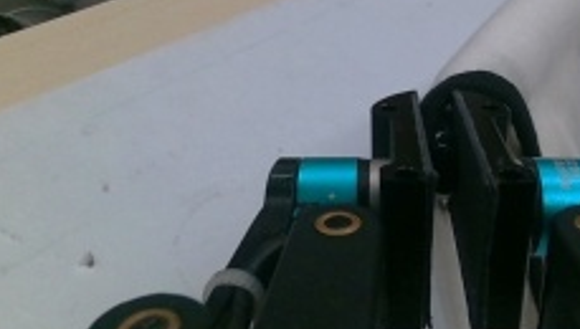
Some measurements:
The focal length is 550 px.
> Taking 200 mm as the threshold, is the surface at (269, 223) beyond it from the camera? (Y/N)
N
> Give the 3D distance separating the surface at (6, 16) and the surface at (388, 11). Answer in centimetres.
127.6
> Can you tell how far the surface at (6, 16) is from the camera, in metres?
1.352
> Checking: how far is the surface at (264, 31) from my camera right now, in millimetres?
296
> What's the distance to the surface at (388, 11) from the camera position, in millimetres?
308
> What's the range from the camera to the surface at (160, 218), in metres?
0.225
